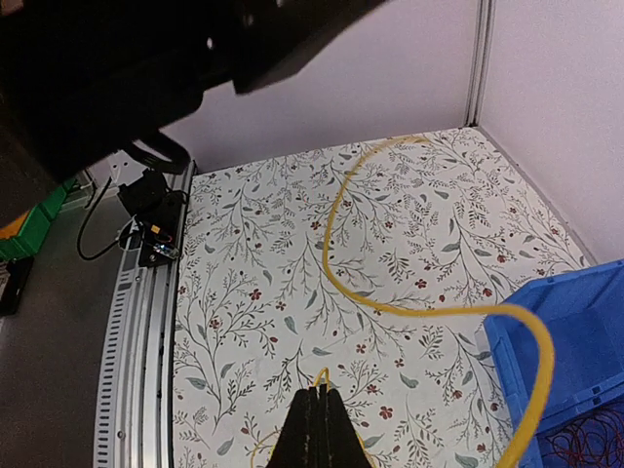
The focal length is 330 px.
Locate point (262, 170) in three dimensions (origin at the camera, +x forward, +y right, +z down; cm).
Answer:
(70.7, -11.0, -13.4)

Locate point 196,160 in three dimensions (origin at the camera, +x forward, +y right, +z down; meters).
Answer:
(0.780, -0.291, -0.178)

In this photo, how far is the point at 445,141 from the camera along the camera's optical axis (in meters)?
0.72

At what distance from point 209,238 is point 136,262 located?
15.3cm

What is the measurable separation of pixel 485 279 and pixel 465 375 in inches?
6.34

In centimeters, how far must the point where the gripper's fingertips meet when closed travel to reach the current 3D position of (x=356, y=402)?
32.2

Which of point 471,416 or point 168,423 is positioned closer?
point 471,416

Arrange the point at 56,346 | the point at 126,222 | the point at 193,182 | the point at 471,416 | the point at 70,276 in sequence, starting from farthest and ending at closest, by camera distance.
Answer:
the point at 193,182, the point at 126,222, the point at 70,276, the point at 56,346, the point at 471,416

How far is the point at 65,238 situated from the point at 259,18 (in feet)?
2.68

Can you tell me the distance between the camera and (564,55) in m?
0.42

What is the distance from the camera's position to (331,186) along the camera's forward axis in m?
0.65

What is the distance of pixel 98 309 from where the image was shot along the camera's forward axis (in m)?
0.50

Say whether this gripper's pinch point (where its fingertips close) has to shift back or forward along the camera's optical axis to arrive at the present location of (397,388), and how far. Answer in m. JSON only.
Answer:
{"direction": "forward", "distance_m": 0.281}

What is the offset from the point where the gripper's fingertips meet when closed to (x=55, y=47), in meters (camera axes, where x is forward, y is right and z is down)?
(-0.049, -0.052, -0.089)

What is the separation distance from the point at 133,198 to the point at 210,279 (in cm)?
19.2

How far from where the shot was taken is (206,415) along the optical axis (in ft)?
1.22

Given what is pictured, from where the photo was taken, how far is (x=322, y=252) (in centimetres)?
53.6

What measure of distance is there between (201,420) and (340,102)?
2.249 feet

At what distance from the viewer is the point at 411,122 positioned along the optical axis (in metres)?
0.79

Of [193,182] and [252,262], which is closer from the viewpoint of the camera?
[252,262]

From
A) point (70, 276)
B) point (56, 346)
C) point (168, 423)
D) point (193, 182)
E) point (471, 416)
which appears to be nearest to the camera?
point (471, 416)

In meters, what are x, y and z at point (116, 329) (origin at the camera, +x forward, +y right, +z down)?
(0.468, -0.325, 0.160)

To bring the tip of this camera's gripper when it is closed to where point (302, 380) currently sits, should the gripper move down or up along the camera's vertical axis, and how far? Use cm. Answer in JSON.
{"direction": "down", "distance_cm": 13.8}

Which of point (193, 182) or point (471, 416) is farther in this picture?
point (193, 182)

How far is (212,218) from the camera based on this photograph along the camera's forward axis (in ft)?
2.03

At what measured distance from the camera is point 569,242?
0.48m

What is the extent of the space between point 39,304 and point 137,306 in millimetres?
275
